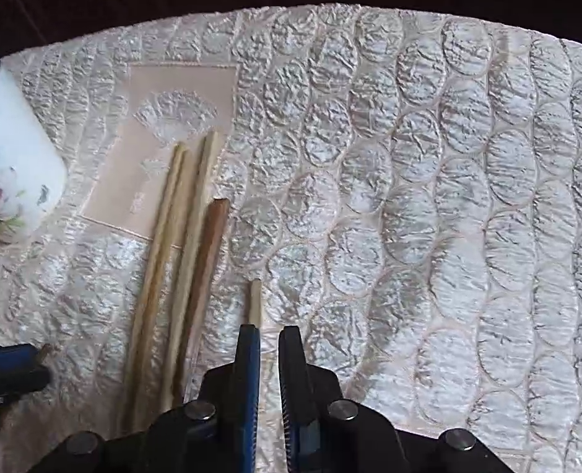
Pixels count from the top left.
| pixel <445, 48> distance to camera | 0.20 m |
| pixel <344, 305> depth from viewpoint | 0.18 m |
| pixel <301, 195> depth estimate | 0.22 m |
| Euclidean pixel <301, 195>–pixel <445, 48> | 0.13 m |
